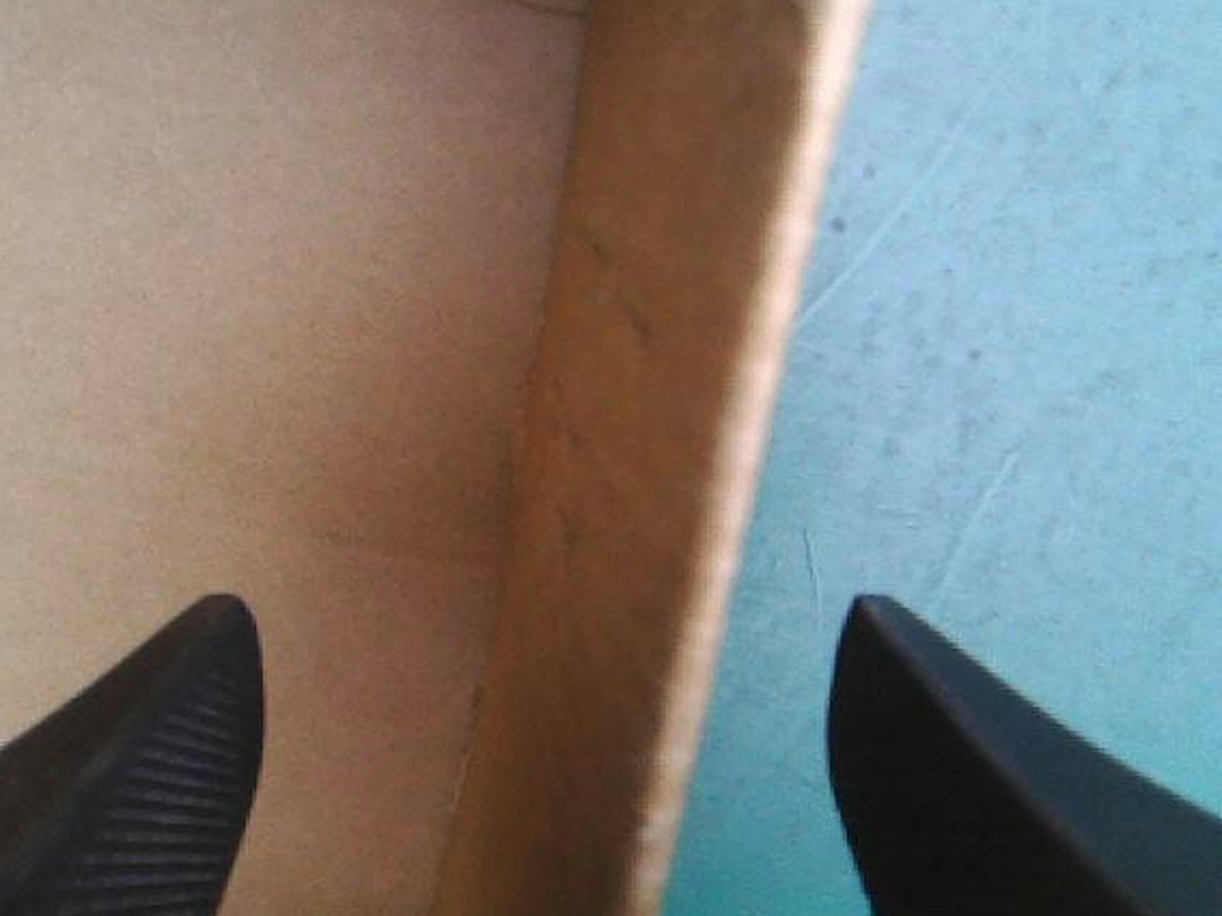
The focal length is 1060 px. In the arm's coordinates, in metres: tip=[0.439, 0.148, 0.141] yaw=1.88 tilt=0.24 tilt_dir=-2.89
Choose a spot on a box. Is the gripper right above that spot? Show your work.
Box: at (339, 281)
Spot straight below the gripper: (534, 555)
Gap right in the image ≈ -0.032 m
Gap up in the image ≈ 0.044 m
Image right, in the arm's axes = (cos(yaw), sin(yaw)) = (cos(1.88), sin(1.88)) = (-0.304, 0.953)
Image up, in the arm's axes = (-sin(yaw), cos(yaw)) = (-0.953, -0.304)
Move = gap right × image right + gap up × image up = -0.032 × (-0.304, 0.953) + 0.044 × (-0.953, -0.304) = (-0.032, -0.044) m
Target = tip + move = (0.439, 0.148) + (-0.032, -0.044) = (0.407, 0.104) m
Distance to move = √((-0.032)² + (-0.044)²) = 0.054 m
Lined up (within 0.02 m)? 0.054 ≥ 0.02, so no
